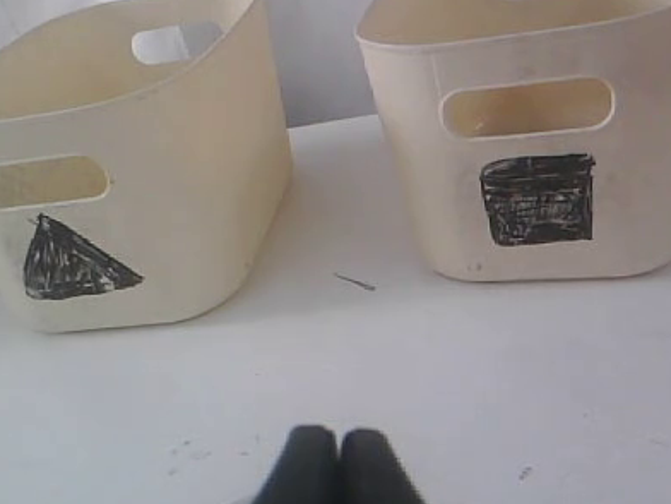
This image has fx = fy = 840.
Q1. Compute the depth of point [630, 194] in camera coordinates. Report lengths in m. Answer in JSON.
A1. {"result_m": 0.450}

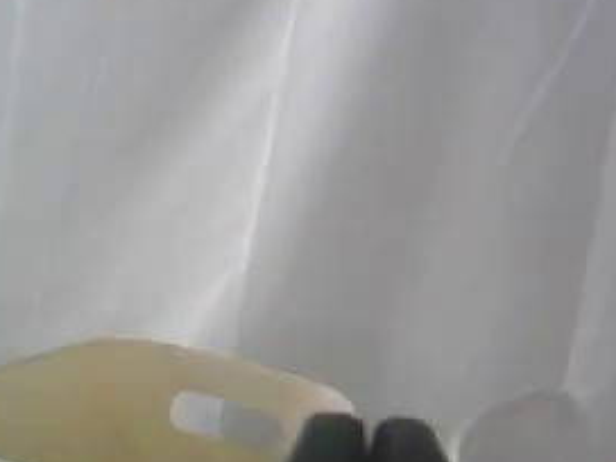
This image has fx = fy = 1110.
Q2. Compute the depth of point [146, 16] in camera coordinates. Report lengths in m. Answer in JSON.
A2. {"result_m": 0.865}

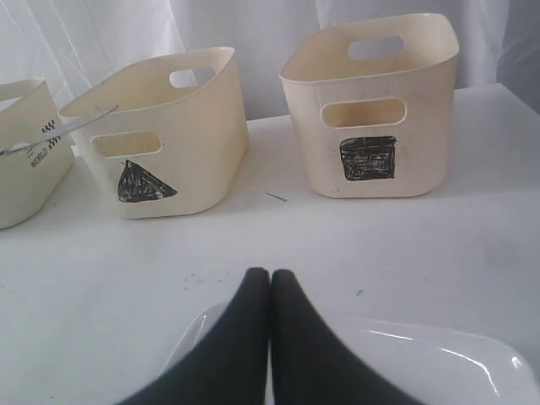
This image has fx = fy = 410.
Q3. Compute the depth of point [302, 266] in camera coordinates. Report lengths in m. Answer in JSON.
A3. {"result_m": 0.432}

